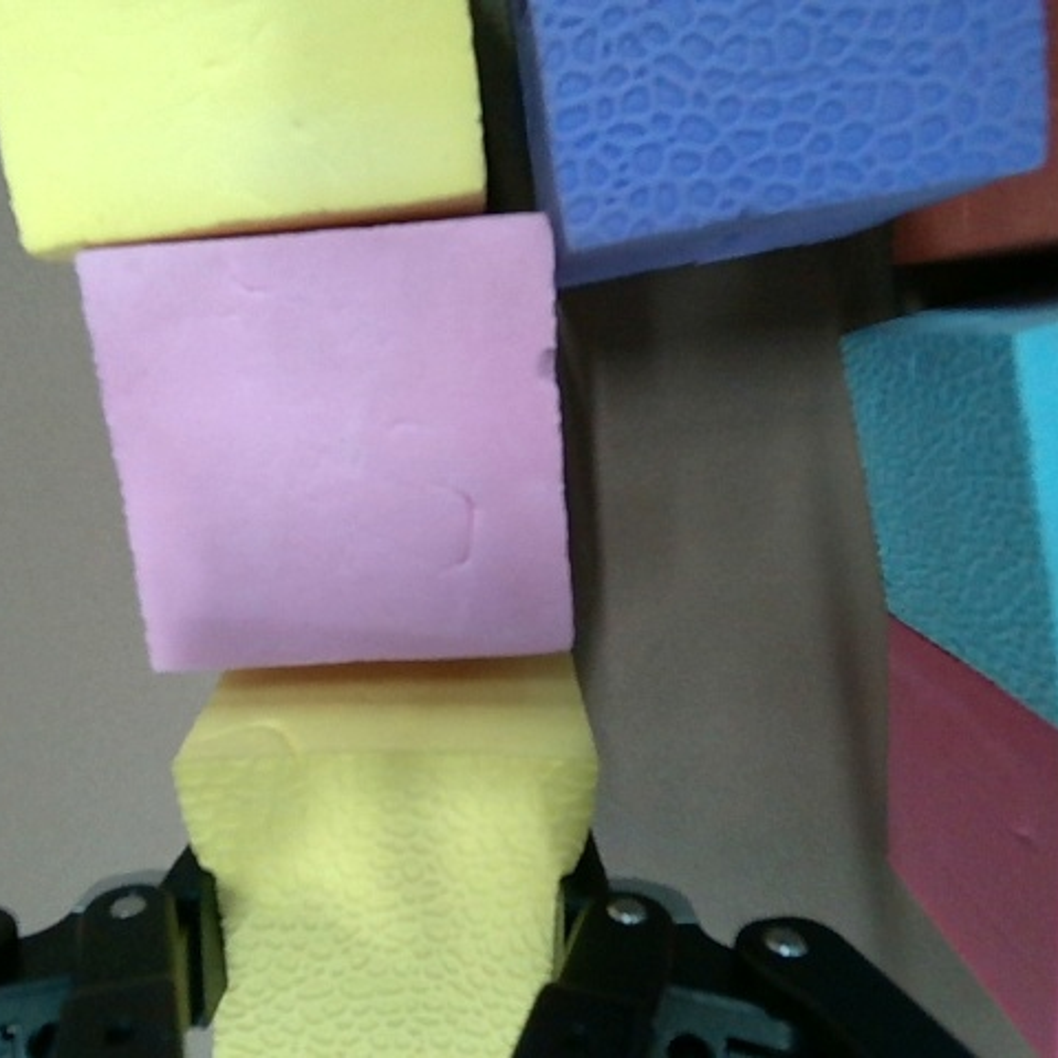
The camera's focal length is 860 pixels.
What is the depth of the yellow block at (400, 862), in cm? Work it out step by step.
Physical size ~ 5.3 cm
Edge pixels: (213, 873), (580, 853)
Size in pixels = sqrt((580 - 213)**2 + (873 - 853)**2) = 368 px
Distance from the camera = focal length * physical size / size in pixels = 860 * 5.3 / 368 = 12.4 cm
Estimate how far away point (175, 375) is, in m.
0.115
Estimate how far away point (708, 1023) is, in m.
0.104
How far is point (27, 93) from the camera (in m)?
0.108
